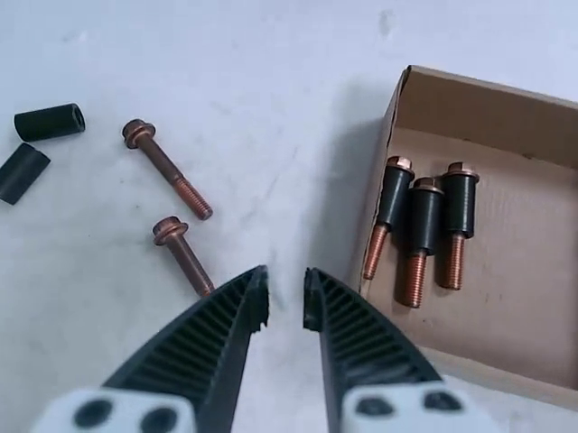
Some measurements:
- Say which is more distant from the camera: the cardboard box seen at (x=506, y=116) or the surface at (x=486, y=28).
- The surface at (x=486, y=28)
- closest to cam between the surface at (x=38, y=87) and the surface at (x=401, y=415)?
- The surface at (x=401, y=415)
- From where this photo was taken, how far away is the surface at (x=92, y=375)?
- Approximately 0.214 meters
